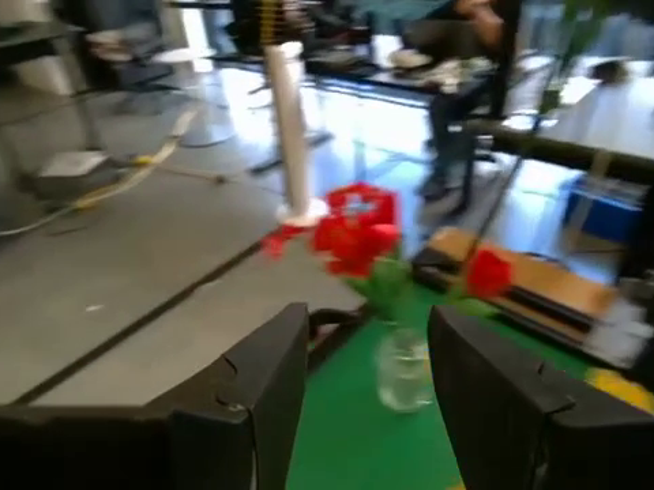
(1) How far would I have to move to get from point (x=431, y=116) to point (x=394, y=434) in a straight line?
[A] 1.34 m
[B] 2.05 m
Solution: B
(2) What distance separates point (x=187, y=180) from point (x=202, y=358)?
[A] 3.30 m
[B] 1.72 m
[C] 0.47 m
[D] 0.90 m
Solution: B
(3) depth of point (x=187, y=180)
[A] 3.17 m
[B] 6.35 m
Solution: A
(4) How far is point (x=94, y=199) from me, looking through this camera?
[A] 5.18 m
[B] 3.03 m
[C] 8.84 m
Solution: B
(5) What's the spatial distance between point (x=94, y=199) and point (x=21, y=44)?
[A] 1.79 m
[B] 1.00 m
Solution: B
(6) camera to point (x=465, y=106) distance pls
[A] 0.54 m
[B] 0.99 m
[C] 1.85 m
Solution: C
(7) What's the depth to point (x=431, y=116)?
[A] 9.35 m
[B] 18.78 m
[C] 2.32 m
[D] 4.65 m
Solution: C
